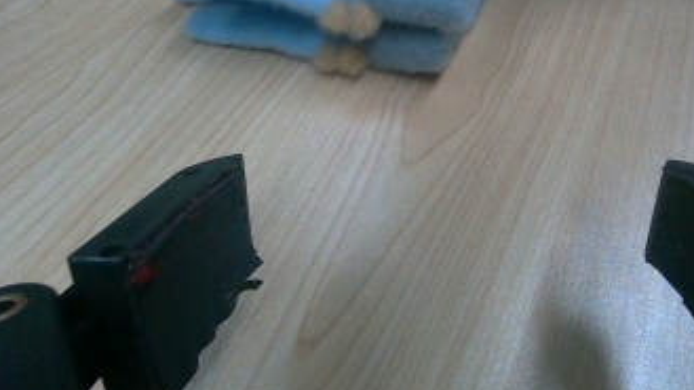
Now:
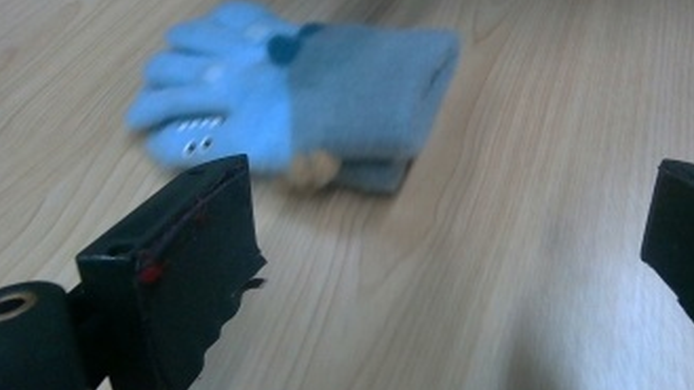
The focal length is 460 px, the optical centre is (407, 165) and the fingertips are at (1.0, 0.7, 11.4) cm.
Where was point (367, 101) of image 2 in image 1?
out of view
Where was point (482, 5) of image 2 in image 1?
out of view
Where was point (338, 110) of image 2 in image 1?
out of view
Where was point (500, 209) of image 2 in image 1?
[548, 101]
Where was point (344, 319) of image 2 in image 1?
[386, 183]
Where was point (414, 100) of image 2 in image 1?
out of view
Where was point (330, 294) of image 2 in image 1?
[371, 163]
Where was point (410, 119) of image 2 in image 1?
out of view
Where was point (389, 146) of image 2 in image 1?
[440, 14]
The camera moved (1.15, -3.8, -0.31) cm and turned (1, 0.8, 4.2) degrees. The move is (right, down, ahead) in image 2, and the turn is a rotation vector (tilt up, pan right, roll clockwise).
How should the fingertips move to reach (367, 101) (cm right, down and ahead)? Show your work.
In image 1: out of view, so can't triangulate
Depth by eye ≈ 16.8 cm
Right of the camera = (x - centre x) × depth / focal length = (367 - 407) × 16.8 / 460 = -1.5 cm
Down from the camera = (y - centre y) × depth / focal length = (101 - 165) × 16.8 / 460 = -2.3 cm
Offset = (right, down, depth) - fingertips = (-1.5, -2.3, 16.8) - (1.0, 0.7, 11.4) = (-2.5, -3.0, 5.4) cm
Between the fingers? no
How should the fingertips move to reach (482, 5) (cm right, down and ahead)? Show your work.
In image 1: out of view, so can't triangulate
Depth by eye ≈ 23.1 cm
Right of the camera = (x - centre x) × depth / focal length = (482 - 407) × 23.1 / 460 = 3.8 cm
Down from the camera = (y - centre y) × depth / focal length = (5 - 165) × 23.1 / 460 = -8.0 cm
Offset = (right, down, depth) - fingertips = (3.8, -8.0, 23.1) - (1.0, 0.7, 11.4) = (2.8, -8.7, 11.7) cm
Between the fingers? no
